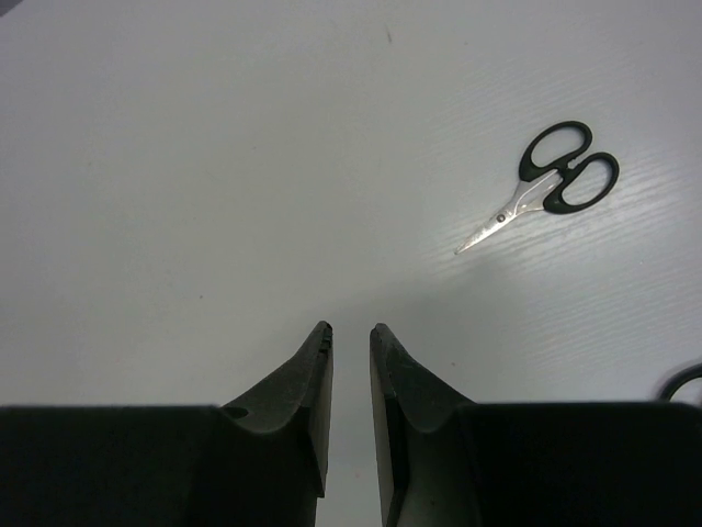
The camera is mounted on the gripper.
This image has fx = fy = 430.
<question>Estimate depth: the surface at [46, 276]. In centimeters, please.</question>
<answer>About 41.1 cm</answer>
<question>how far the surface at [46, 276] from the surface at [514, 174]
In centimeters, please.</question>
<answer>About 43.0 cm</answer>
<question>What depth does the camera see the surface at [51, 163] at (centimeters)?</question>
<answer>About 40.9 cm</answer>
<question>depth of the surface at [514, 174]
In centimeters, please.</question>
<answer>About 29.4 cm</answer>
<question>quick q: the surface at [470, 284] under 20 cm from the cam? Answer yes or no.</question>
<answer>No</answer>
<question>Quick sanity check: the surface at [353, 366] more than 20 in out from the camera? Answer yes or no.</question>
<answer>No</answer>
